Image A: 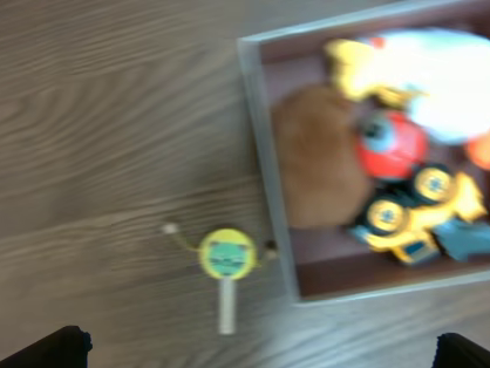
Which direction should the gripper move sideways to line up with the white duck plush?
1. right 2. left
1
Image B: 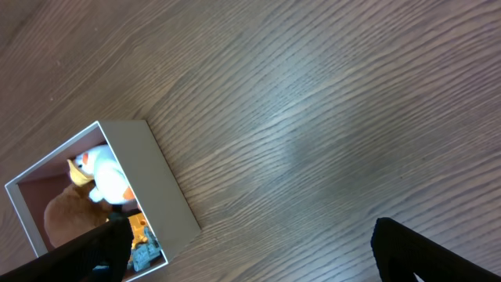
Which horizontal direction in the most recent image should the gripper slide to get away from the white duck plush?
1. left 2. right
2
